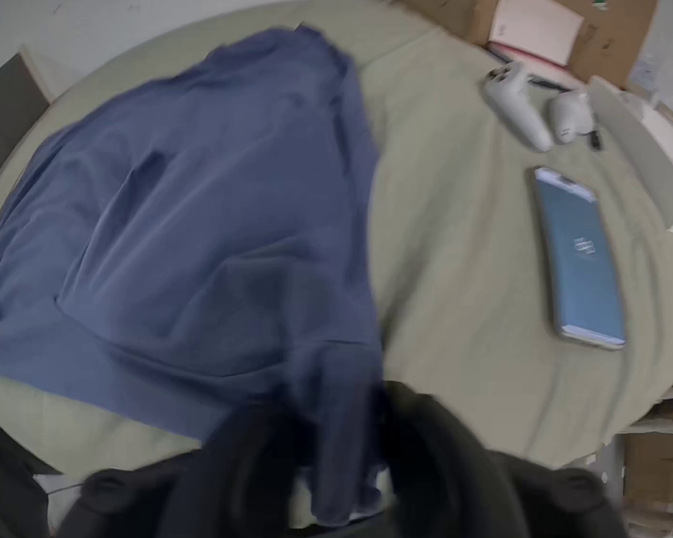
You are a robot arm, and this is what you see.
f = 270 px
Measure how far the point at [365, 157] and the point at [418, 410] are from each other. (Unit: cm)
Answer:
16.1
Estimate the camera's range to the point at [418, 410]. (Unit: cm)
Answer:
7.9
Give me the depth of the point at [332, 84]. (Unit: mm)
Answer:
226
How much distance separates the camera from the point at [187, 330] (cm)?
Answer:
12.4
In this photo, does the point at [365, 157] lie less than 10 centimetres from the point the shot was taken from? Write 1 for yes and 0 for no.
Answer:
0
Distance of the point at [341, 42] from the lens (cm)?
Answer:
30.2
